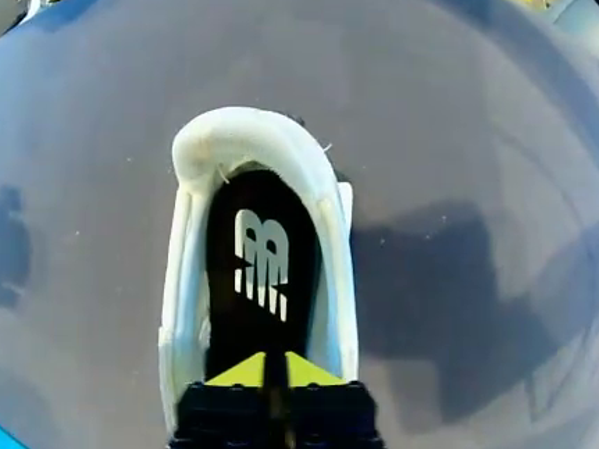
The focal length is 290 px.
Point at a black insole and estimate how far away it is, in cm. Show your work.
Position in the image: (261, 252)
Endpoints: (207, 274), (314, 274)
Apparent span = 314 - 207 = 107 px
Real span ≈ 4.6 cm
Distance = focal length * real span / apparent span = 290 * 4.6 / 107 = 12.5 cm
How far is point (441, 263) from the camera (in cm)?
18.5
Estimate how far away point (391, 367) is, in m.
0.189
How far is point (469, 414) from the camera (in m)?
0.183
